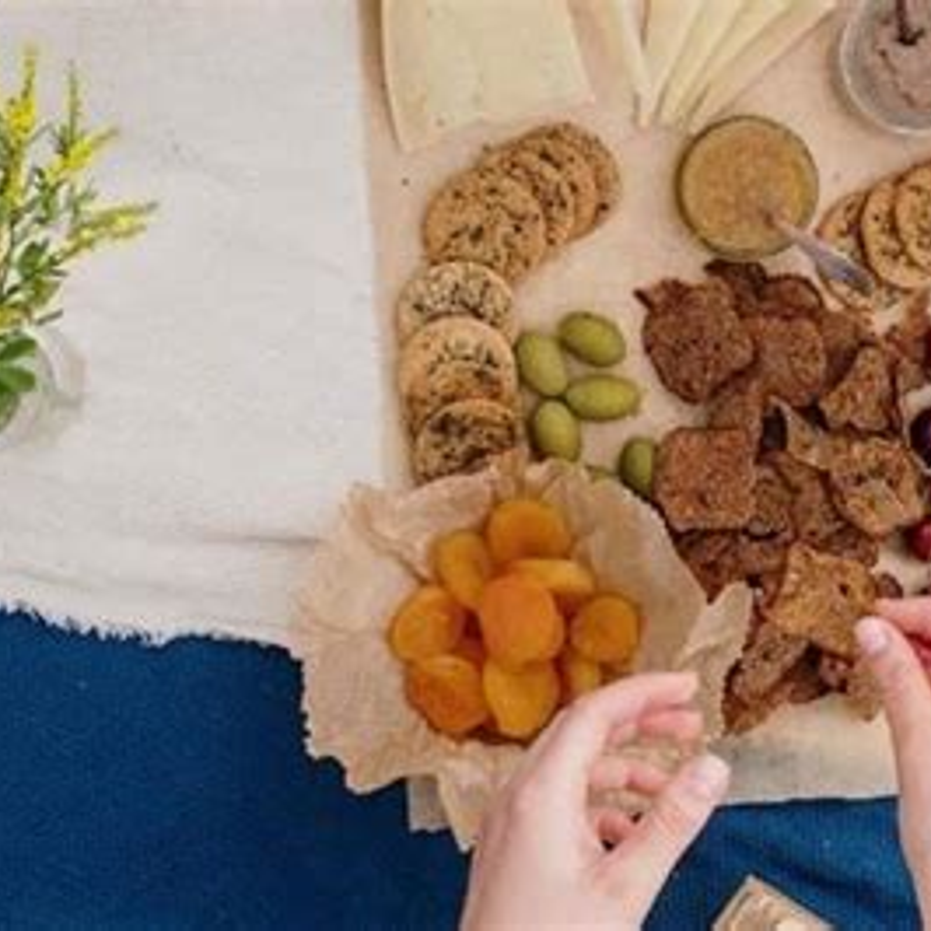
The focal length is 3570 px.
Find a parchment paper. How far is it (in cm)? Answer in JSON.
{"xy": [404, 561], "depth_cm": 154.3}
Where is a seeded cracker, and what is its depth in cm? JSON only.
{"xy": [694, 337], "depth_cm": 155.3}
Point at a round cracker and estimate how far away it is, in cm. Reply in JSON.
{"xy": [484, 222], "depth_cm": 155.6}
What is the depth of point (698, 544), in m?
1.543
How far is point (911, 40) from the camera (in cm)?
155.6
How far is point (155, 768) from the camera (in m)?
1.607
